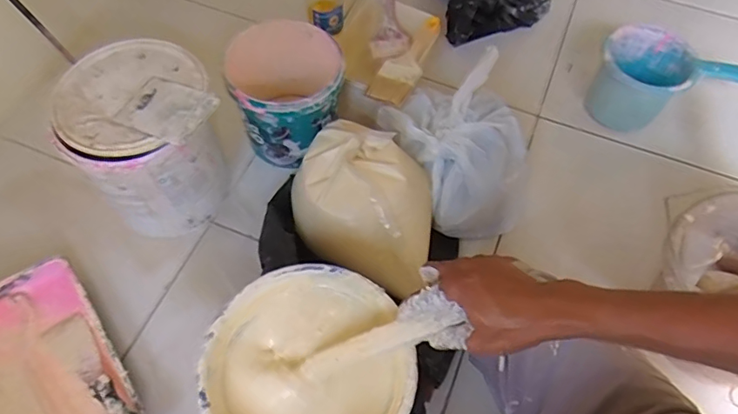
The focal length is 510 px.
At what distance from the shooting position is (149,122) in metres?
0.584

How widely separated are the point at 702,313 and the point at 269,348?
15.09 inches

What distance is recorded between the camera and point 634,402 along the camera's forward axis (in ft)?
1.465

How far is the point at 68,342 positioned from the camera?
0.642 metres

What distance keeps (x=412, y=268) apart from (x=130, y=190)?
0.365 m

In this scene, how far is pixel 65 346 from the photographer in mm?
640

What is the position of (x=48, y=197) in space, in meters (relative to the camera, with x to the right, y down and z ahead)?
(-0.484, -0.014, 0.763)

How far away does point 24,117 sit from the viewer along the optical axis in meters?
0.849

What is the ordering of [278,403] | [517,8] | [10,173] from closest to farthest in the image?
[278,403], [10,173], [517,8]

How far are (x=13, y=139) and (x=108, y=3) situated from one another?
1.125ft

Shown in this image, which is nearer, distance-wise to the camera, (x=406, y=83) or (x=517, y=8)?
(x=406, y=83)

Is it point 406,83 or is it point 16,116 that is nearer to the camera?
point 406,83

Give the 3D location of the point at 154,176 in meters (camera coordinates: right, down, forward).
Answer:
(-0.260, -0.037, 0.613)

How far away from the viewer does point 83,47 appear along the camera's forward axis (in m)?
1.009

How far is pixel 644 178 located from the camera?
2.747 ft

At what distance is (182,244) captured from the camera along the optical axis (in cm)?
73.1

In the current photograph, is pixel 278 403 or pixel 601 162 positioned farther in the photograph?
pixel 601 162

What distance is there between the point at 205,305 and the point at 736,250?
0.726 meters

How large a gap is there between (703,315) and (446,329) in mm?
185

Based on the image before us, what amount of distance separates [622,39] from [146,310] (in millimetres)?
846

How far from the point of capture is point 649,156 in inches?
33.43

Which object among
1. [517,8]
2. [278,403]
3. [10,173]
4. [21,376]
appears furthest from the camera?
[517,8]

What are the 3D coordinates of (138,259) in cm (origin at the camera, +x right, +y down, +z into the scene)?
(-32.8, 7.5, 72.1)
